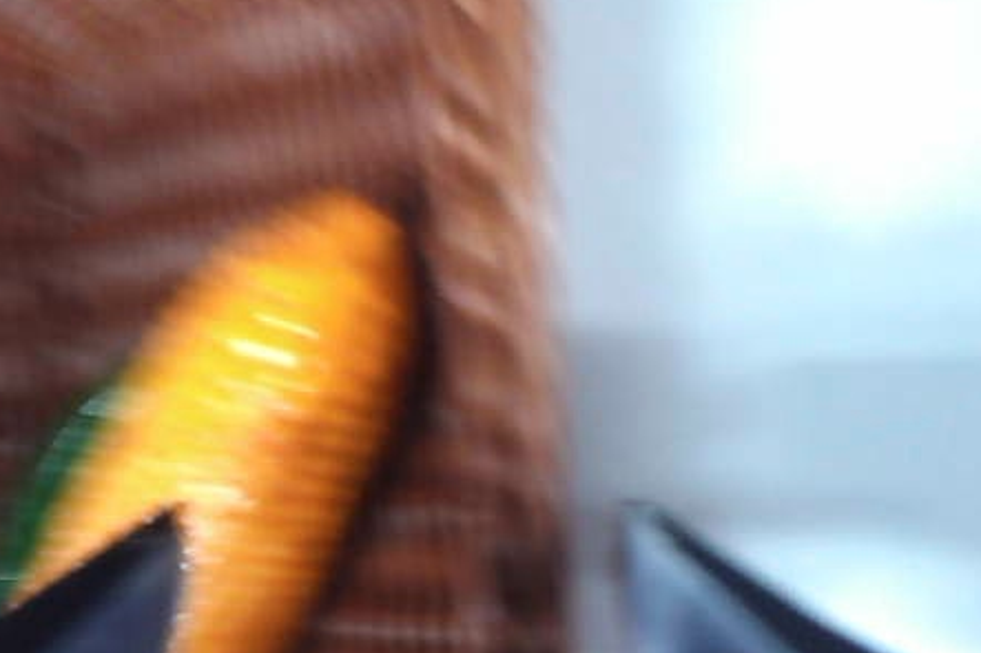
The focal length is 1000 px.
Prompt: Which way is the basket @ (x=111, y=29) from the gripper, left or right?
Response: For the basket @ (x=111, y=29), it's left.

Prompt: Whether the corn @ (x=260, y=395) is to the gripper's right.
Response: no

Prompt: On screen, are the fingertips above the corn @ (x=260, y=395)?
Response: No.

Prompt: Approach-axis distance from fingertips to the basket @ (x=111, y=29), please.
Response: Roughly 15.6 centimetres ahead of the tips.

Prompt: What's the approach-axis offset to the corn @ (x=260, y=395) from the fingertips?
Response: About 5.3 centimetres along the axis.

